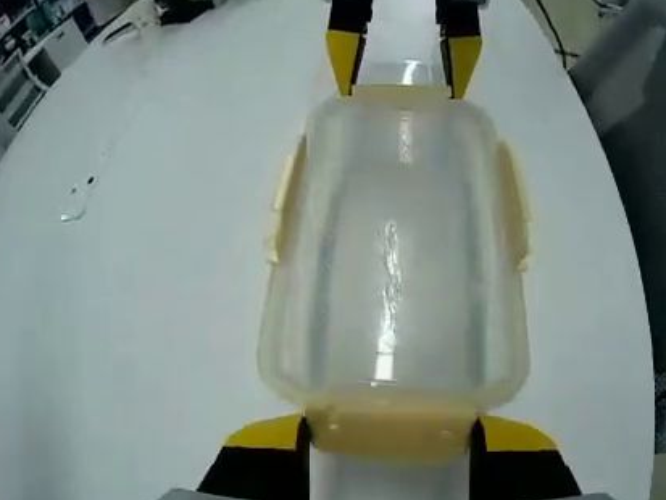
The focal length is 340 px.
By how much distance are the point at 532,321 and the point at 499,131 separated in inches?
7.05

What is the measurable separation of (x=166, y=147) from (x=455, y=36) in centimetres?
31.4

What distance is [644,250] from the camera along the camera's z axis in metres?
0.232

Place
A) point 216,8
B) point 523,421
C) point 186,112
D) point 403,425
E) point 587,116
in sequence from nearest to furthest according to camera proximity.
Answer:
point 403,425, point 523,421, point 587,116, point 186,112, point 216,8

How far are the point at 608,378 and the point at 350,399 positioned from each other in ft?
0.635

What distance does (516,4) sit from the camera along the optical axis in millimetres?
411

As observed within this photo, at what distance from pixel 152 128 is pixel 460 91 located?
36.4cm

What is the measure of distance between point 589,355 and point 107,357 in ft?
1.251

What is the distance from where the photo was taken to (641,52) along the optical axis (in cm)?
20.2

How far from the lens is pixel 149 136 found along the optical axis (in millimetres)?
362

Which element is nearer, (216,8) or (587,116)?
(587,116)

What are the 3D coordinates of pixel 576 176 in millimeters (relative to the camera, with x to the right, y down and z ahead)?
(212, -68, 241)

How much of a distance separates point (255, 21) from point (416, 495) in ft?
2.072

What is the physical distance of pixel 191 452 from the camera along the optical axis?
0.647 ft

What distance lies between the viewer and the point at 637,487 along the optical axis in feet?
0.397

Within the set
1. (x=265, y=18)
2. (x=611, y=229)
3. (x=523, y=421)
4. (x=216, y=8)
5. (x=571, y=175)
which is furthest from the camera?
(x=216, y=8)

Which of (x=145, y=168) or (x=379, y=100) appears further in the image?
(x=145, y=168)

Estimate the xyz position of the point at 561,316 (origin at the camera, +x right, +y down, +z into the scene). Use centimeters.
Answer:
(15.6, 4.6, 19.4)

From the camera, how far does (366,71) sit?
0.342 meters

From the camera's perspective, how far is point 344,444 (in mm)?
109

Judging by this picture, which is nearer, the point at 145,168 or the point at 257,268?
the point at 257,268

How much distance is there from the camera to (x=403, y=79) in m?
0.326

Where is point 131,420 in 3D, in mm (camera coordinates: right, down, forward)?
(-168, 130, 214)
